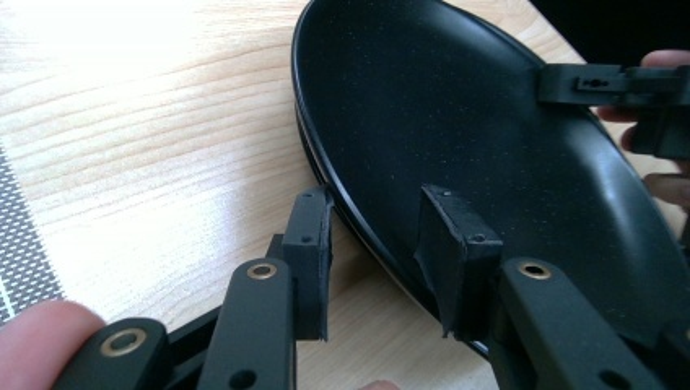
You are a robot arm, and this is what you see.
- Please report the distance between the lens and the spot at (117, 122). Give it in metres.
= 0.147
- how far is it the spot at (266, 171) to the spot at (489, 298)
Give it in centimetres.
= 11.8
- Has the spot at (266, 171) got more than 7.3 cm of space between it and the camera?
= yes
